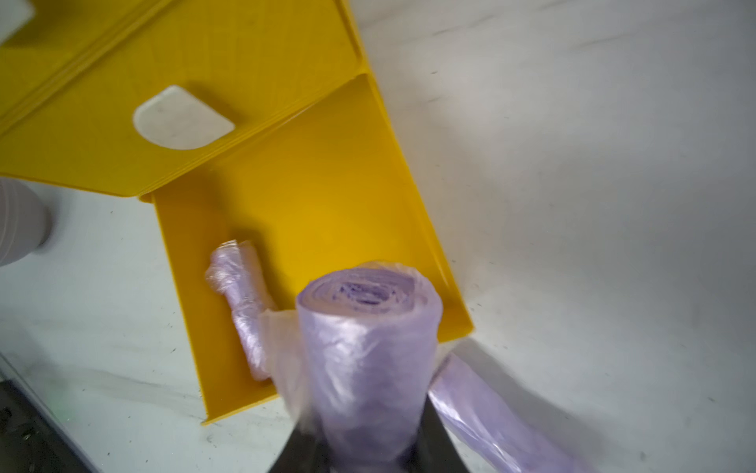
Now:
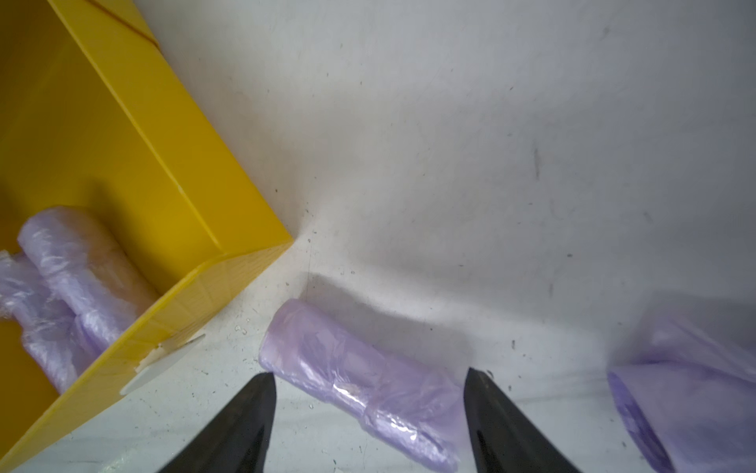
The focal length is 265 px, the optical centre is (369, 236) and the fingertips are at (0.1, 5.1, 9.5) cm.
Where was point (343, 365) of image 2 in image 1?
[505, 430]
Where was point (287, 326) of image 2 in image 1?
[455, 377]
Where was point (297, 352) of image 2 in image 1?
[471, 407]
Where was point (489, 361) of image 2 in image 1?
[616, 463]
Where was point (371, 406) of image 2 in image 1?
[527, 472]
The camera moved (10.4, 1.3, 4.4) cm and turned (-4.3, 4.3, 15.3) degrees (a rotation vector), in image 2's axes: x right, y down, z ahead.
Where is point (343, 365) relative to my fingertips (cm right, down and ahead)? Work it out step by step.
In image 1: (505, 430)
Lens distortion: small
Without the rotation = (505, 430) rotated by (4.3, -4.3, -15.3) degrees = (515, 359)
Shift in x = 515 - 343 = 172 px
Pixels from centre = 515 - 369 = 146 px
Depth = (focal length · move right - pixels from centre · move ahead) / shift = (265 · 10.4 - 146 · 4.4) / 172 = (2756 - 642.4) / 172 = 2113.6 / 172 = 12.3 cm
Right of the camera ≈ -1.2 cm
Down from the camera ≈ 5.6 cm
Offset = (right, down, depth) - fingertips = (-1.2, 5.6, 12.3) - (0.1, 5.1, 9.5) = (-1.3, 0.5, 2.8) cm
Would the fingertips close on that exact spot? no
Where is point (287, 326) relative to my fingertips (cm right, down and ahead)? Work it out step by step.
In image 1: (455, 377)
Lens distortion: small
Without the rotation = (455, 377) rotated by (4.3, -4.3, -15.3) degrees = (461, 326)
Shift in x = 461 - 287 = 174 px
Pixels from centre = 461 - 369 = 92 px
Depth = (focal length · move right - pixels from centre · move ahead) / shift = (265 · 10.4 - 92 · 4.4) / 174 = (2756 - 404.8) / 174 = 2351.2 / 174 = 13.5 cm
Right of the camera ≈ -4.2 cm
Down from the camera ≈ 4.3 cm
Offset = (right, down, depth) - fingertips = (-4.2, 4.3, 13.5) - (0.1, 5.1, 9.5) = (-4.3, -0.8, 4.0) cm
Would the fingertips close on that exact spot? no
